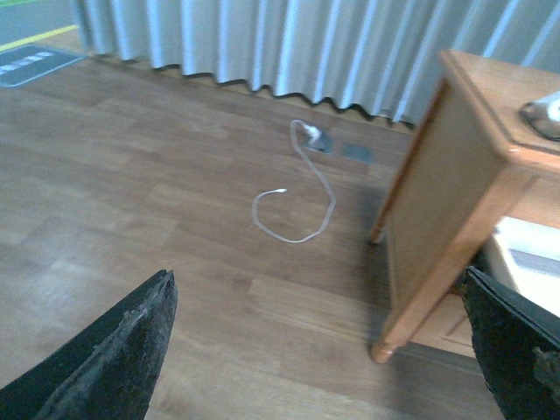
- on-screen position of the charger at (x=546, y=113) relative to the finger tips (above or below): Above.
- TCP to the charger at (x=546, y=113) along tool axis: 31.8 cm.
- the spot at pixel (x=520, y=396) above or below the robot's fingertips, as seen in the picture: Below.
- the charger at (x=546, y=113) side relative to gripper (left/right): Right.
